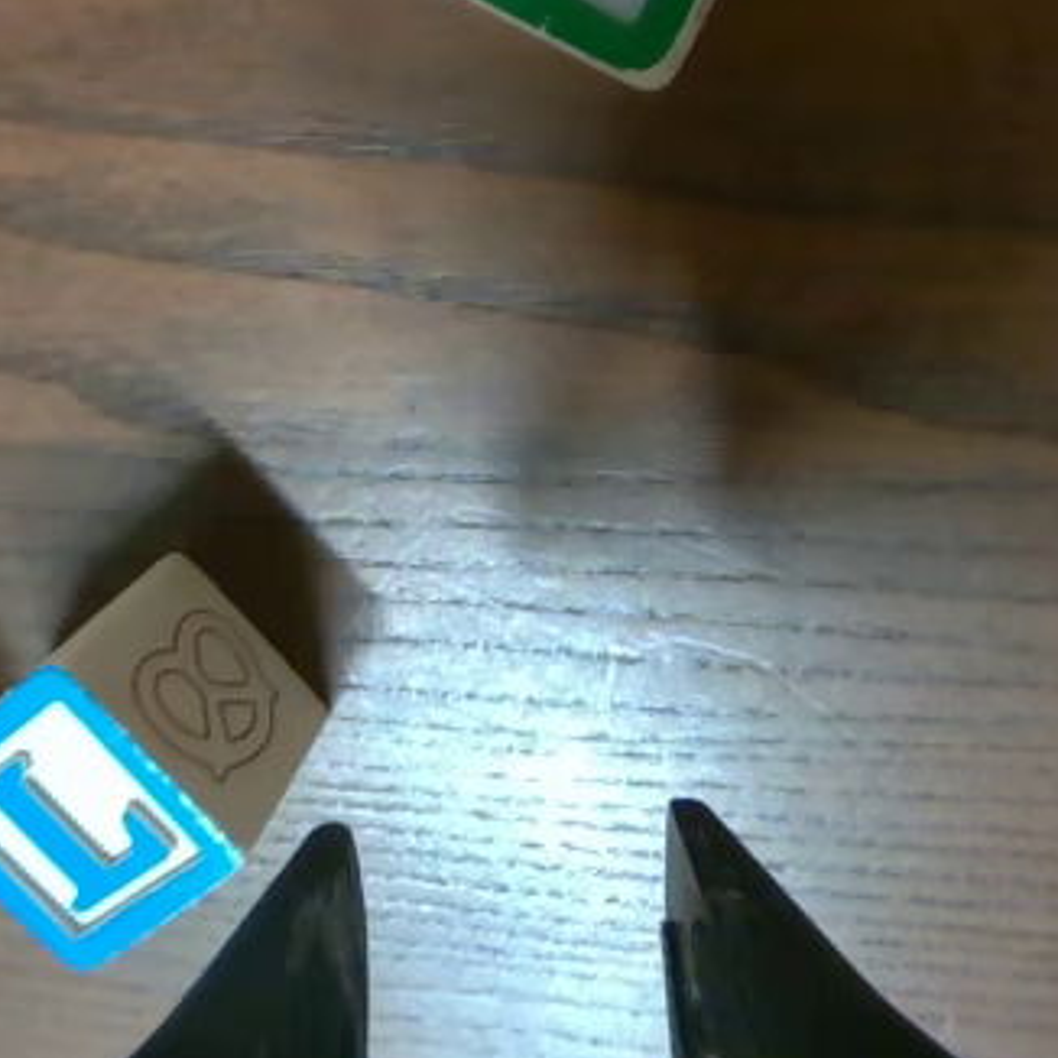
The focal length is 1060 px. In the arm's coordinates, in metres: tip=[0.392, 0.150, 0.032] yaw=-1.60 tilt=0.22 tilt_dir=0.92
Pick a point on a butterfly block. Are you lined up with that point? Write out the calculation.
Butterfly block: pixel (98, 799)
Where the gripper would land: (540, 700)
Error right in the picture ≈ -0.044 m
Error up in the picture ≈ -0.001 m
Picture right, in the arm's axes = (cos(yaw), sin(yaw)) = (cos(-1.60), sin(-1.60)) = (-0.029, -1.000)
Picture up, in the arm's axes = (-sin(yaw), cos(yaw)) = (1.000, -0.029)
Move = error right × picture right + error up × picture up = -0.044 × (-0.029, -1.000) + (-0.001) × (1.000, -0.029) = (0.000, 0.044) m
Goal = tip + move = (0.392, 0.150) + (0.000, 0.044) = (0.392, 0.194) m
Length of the move = √(0.000² + 0.044²) = 0.044 m
Lined up (within 0.02 m)? 0.044 ≥ 0.02, so no
